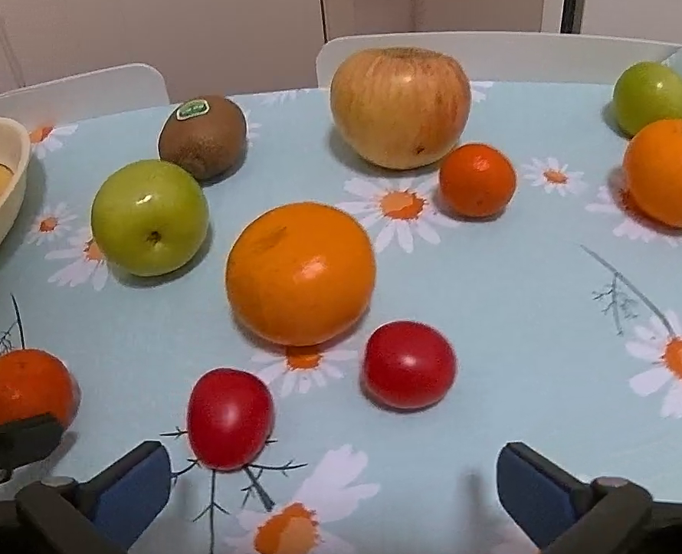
d(the small tangerine at (477, 180), the spot at (70, 231)): 22.1cm
d(the large yellow-red apple at (400, 107), the red tomato at (230, 418)): 16.9cm
d(the green apple at (149, 217), the kiwi at (201, 126)): 7.9cm
d(the small green fruit at (654, 96), the daisy tablecloth at (589, 319)): 16.6cm
